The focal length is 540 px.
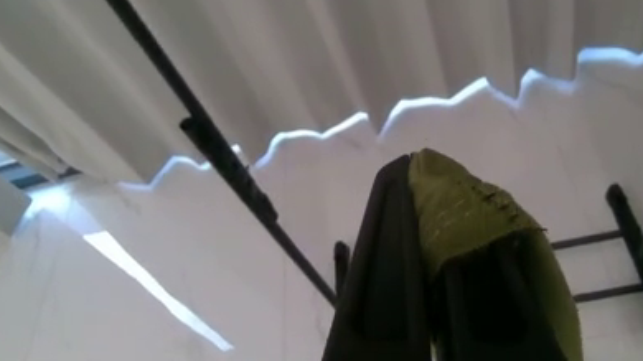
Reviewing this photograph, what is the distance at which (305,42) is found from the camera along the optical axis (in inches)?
58.32

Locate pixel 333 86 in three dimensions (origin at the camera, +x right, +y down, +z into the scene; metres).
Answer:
(0.044, -0.281, 1.613)

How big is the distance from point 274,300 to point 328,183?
387 mm

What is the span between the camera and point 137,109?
1.674 metres

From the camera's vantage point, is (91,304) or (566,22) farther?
(91,304)

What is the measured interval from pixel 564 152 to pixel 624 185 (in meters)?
0.178

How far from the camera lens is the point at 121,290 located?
1647 mm

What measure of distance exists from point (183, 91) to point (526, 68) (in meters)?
1.108

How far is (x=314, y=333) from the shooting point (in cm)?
135.4

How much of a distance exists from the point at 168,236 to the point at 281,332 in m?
0.530

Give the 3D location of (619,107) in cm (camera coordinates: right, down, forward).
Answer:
(84.2, -20.5, 143.2)

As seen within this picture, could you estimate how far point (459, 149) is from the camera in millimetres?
1521

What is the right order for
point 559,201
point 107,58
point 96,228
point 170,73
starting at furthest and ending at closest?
point 96,228 → point 107,58 → point 559,201 → point 170,73

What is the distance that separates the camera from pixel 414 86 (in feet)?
5.327

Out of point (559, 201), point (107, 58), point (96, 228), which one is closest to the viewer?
point (559, 201)

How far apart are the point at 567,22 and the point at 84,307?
1604mm

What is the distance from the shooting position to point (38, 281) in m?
1.777

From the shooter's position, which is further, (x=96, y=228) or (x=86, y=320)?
(x=96, y=228)

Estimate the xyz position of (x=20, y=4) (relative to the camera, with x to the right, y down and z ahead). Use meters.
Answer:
(-0.726, -0.429, 1.373)

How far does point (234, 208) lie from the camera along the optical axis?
1.686 meters

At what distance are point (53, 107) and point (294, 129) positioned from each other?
70.5cm

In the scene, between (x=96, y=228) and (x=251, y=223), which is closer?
(x=251, y=223)

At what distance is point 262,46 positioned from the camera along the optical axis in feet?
4.889
